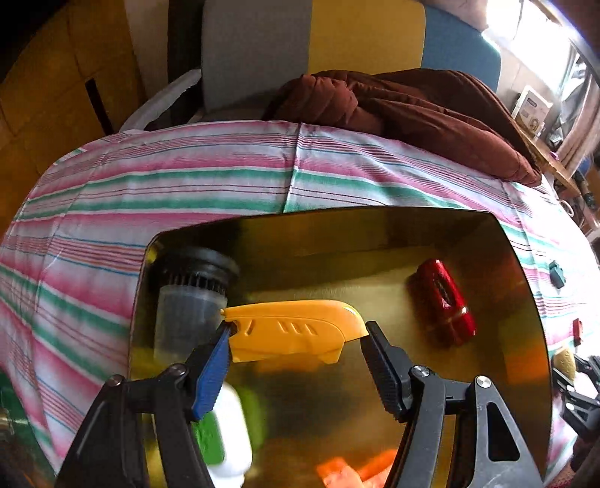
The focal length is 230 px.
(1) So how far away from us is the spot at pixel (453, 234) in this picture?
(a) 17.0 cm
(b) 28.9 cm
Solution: (a)
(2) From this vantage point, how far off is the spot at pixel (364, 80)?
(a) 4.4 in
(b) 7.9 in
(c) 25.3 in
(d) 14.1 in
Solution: (d)
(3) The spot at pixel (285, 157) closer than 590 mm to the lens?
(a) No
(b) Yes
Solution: (b)
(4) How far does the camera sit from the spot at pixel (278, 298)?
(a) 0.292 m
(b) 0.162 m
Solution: (b)
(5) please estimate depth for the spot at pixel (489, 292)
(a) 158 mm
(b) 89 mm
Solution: (a)
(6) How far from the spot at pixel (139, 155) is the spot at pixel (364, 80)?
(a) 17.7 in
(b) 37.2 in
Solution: (a)
